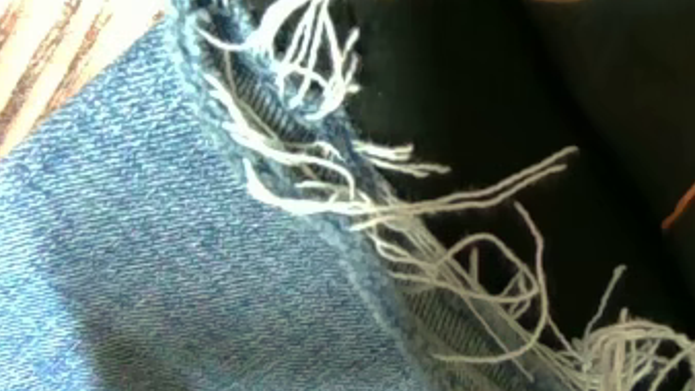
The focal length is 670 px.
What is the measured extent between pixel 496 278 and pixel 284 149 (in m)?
0.03

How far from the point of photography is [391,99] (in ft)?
0.27

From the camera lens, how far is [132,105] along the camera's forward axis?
3.25 inches

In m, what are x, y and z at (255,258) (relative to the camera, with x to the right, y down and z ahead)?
(-0.011, 0.008, 0.089)

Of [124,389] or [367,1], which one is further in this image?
[124,389]

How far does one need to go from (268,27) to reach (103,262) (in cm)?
3.8

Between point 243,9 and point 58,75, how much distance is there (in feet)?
0.08

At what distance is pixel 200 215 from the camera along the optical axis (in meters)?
0.09

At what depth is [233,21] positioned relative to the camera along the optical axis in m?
0.08

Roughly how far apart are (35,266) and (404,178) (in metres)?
0.05

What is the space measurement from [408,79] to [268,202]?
0.02m

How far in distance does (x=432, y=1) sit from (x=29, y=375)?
75 millimetres

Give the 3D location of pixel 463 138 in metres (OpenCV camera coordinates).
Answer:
(0.015, -0.007, 0.083)

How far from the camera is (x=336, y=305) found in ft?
0.30

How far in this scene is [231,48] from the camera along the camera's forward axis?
78mm

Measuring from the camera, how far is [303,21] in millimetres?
76

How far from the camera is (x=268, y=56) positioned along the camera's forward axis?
0.08 meters

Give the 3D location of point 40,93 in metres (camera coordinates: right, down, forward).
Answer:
(-0.035, -0.012, 0.085)

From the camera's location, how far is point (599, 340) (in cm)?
8.7
